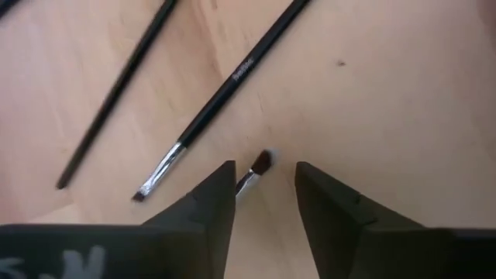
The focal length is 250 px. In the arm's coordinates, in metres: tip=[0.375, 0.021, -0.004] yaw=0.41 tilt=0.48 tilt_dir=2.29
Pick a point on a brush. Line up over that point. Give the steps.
Brush: pixel (256, 172)
Spot straight below the gripper: (270, 182)
Gap right in the image ≈ -0.007 m
Gap up in the image ≈ 0.005 m
Image right, in the arm's axes = (cos(yaw), sin(yaw)) = (cos(0.41), sin(0.41)) = (0.917, 0.399)
Image up, in the arm's axes = (-sin(yaw), cos(yaw)) = (-0.399, 0.917)
Move = gap right × image right + gap up × image up = -0.007 × (0.917, 0.399) + 0.005 × (-0.399, 0.917) = (-0.008, 0.002) m
Target = tip + move = (0.375, 0.021) + (-0.008, 0.002) = (0.367, 0.023) m
Distance to move = √((-0.008)² + 0.002²) = 0.008 m
Lined up before moving (within 0.02 m)? 0.008 < 0.02, so yes
